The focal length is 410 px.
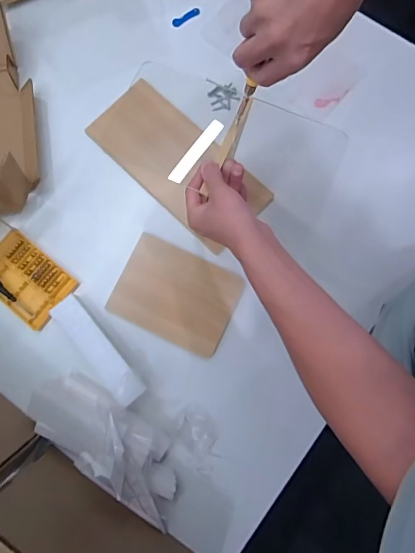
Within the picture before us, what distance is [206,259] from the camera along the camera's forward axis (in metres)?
0.720

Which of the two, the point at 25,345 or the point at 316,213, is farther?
the point at 316,213

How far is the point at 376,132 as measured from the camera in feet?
2.631

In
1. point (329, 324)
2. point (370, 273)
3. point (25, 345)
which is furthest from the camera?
point (370, 273)

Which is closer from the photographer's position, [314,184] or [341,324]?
[341,324]

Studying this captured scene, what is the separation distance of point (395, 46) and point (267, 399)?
699mm

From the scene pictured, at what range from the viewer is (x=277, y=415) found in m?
0.714

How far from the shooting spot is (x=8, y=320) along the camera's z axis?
682mm

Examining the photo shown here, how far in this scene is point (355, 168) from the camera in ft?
2.596

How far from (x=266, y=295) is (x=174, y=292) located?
300mm

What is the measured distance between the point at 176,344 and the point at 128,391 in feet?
0.381

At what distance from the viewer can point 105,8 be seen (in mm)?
767

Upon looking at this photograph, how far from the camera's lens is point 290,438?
0.716 m

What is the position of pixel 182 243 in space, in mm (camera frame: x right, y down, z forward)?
(-53, -66, 727)

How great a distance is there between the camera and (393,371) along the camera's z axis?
392 mm

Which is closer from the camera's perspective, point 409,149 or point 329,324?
point 329,324

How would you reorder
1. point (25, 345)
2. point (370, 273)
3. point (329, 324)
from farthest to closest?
1. point (370, 273)
2. point (25, 345)
3. point (329, 324)

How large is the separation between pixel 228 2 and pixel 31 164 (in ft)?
1.641

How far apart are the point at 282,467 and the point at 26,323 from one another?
0.489 metres

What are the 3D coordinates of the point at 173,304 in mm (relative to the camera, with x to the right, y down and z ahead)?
(-67, 41, 714)

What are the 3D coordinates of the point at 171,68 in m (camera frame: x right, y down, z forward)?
(-0.078, -0.414, 0.767)

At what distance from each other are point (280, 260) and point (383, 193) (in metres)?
0.436

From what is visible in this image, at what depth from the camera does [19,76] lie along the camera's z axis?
0.734m
